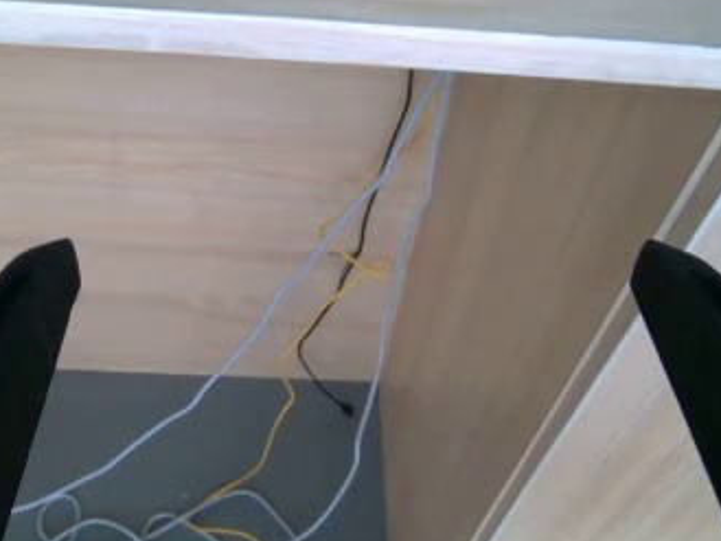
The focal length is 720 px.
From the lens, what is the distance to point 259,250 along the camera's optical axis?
3.436 ft

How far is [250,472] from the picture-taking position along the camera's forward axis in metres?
1.15

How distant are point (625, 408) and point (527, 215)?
0.616 feet

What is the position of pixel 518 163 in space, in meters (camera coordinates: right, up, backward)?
(0.132, 0.091, -0.633)

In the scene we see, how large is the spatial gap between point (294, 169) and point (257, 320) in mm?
307

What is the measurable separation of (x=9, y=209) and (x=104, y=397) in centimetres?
37.9

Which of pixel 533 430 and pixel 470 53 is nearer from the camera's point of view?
pixel 470 53

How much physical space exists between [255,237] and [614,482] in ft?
2.02

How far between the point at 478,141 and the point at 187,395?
2.364 feet

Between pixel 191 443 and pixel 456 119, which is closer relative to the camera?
pixel 456 119

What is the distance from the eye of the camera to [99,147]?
91.3cm

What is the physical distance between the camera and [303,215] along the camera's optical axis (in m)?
1.00

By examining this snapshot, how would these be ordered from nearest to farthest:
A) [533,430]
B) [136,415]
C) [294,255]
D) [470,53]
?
[470,53] < [533,430] < [294,255] < [136,415]

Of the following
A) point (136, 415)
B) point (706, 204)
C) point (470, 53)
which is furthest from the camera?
point (136, 415)

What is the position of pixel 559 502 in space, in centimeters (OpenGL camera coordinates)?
(15.6, -18.3, -58.3)

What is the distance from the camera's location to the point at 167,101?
0.87 metres

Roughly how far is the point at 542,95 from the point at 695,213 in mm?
253

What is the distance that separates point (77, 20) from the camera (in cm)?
25.9

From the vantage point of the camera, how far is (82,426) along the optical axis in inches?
46.08

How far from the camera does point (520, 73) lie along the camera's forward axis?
0.28 m

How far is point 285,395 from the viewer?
48.94 inches

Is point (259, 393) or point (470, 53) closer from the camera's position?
point (470, 53)

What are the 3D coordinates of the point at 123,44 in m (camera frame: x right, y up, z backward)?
(-0.088, 0.083, -0.266)
